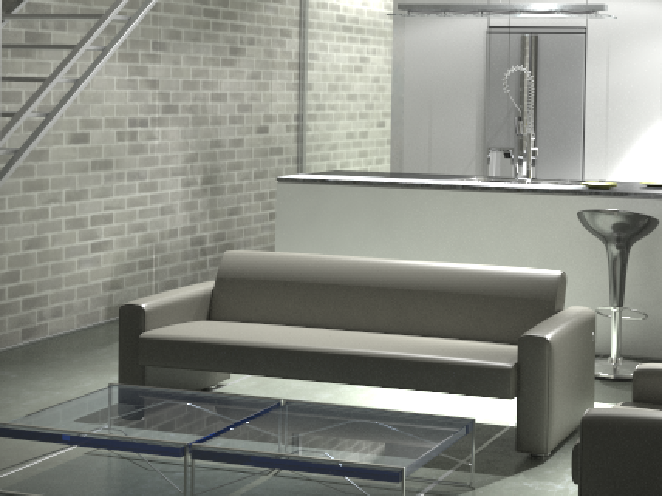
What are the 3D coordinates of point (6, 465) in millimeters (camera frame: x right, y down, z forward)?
(-1294, 871, 5847)

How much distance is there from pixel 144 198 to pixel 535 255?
9.32 ft

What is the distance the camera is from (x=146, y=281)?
31.5 feet

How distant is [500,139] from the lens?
10.1 metres

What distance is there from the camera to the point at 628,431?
14.1 feet

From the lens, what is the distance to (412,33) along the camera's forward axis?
33.9 ft

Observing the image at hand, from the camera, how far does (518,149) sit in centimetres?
1001

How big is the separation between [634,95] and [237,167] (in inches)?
121

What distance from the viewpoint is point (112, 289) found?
30.3 ft

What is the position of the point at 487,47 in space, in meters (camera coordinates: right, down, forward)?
(1.16, -1.49, 10.05)

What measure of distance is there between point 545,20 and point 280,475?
5250 millimetres

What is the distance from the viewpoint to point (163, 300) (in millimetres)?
6700

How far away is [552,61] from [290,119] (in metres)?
2.50

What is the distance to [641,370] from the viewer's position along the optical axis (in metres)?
5.09

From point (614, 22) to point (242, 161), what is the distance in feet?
10.0

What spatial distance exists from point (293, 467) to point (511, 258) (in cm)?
358

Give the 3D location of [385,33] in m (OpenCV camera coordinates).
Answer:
(0.44, -1.75, 11.12)

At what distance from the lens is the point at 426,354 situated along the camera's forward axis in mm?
5948

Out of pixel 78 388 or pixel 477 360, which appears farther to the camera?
pixel 78 388

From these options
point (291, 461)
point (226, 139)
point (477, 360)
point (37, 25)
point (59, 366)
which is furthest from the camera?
point (226, 139)

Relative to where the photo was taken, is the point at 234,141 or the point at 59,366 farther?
the point at 234,141

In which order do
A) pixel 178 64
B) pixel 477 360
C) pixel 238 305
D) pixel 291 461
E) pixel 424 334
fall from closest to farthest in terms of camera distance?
pixel 291 461 < pixel 477 360 < pixel 424 334 < pixel 238 305 < pixel 178 64
